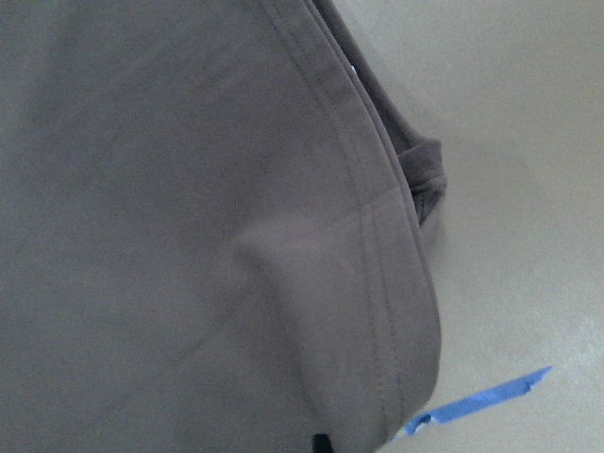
**Question:** How far into the scene is pixel (207, 367), counting from the camera?
**Answer:** That's 24.6 centimeters.

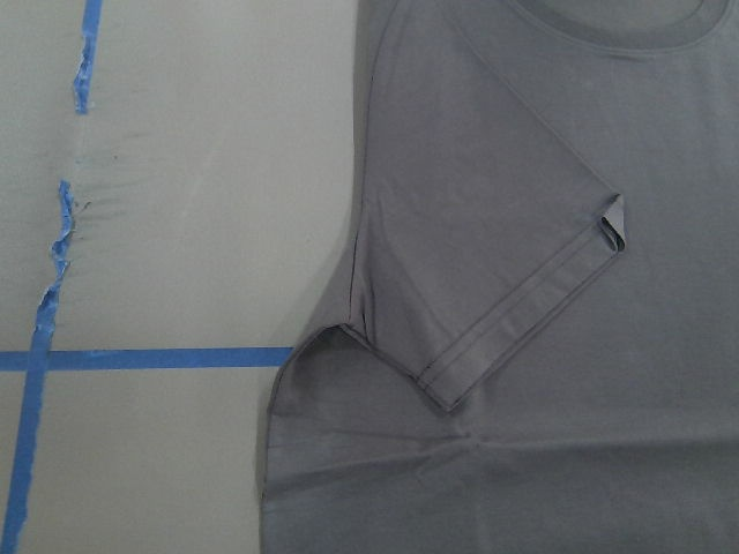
**Question:** How far into the scene is pixel (170, 271), counting from the camera?
**Answer:** That's 29.1 centimeters.

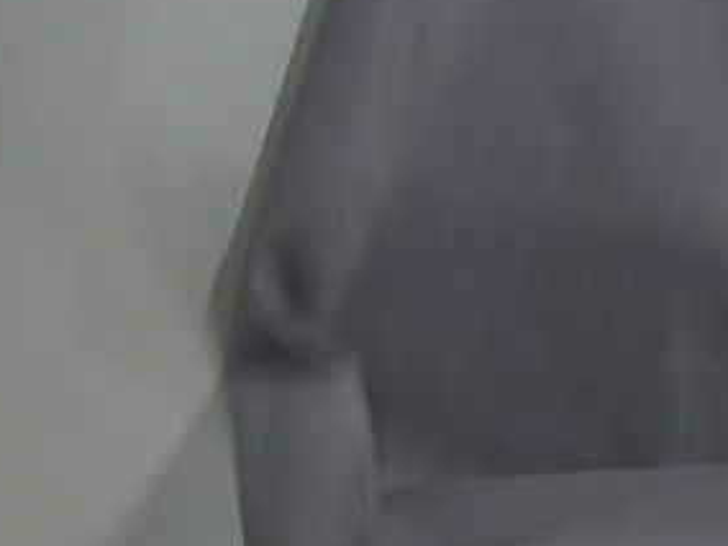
**Question:** How far into the scene is pixel (334, 6), counting from the camera?
**Answer:** That's 30.8 centimeters.

